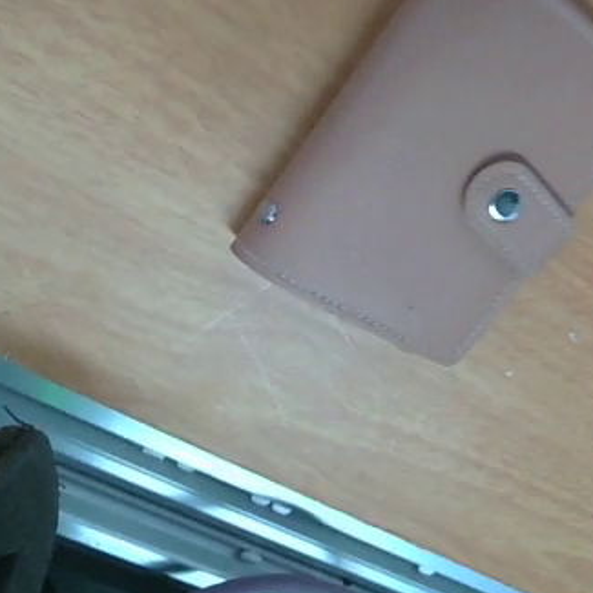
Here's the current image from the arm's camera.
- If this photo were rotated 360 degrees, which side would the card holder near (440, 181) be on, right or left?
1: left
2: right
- 2: right
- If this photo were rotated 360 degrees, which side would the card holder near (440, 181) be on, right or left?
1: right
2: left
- 1: right
